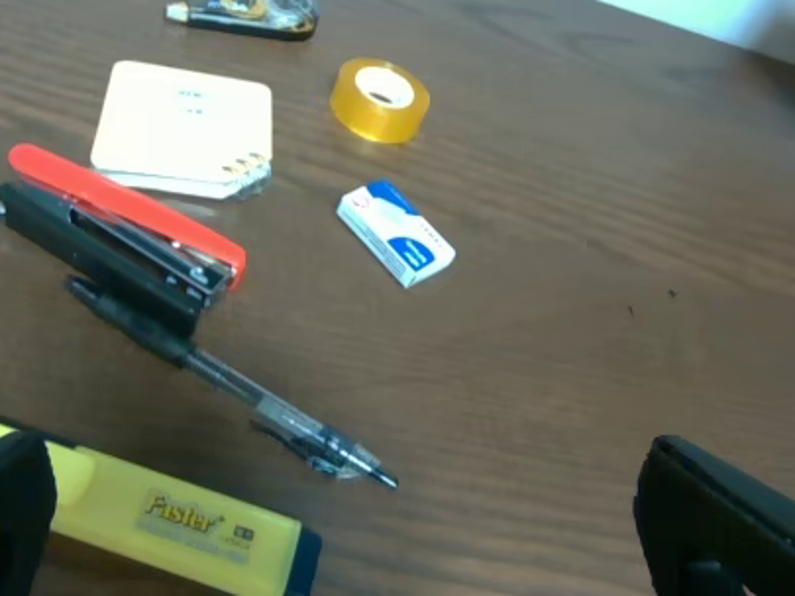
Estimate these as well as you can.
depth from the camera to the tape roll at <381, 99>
0.362 m from the camera.
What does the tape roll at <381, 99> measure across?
About 0.052 m across.
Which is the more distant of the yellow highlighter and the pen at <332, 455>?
The pen, it's more distant.
